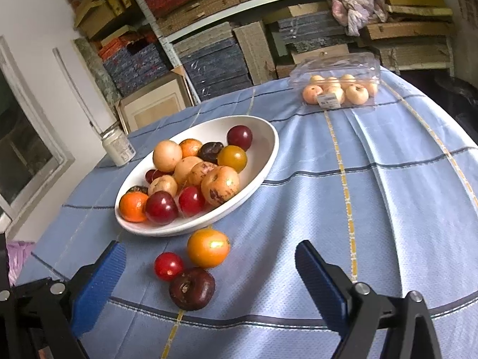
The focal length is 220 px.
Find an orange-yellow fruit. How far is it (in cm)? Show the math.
Position in the image: (208, 247)
Edges: (187, 251), (230, 244)
Span in pixels = √((230 − 187)² + (251 − 244)²) = 44 px
Actual span ≈ 3.9 cm
Distance = focal length × actual span ÷ span in pixels = 220 × 3.9 ÷ 44 = 19.5 cm
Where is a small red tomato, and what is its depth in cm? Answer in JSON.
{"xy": [168, 265], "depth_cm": 19.3}
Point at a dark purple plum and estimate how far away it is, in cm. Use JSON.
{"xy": [192, 288], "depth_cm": 17.0}
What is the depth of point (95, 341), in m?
0.172
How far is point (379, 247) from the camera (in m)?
0.134
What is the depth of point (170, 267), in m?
0.192
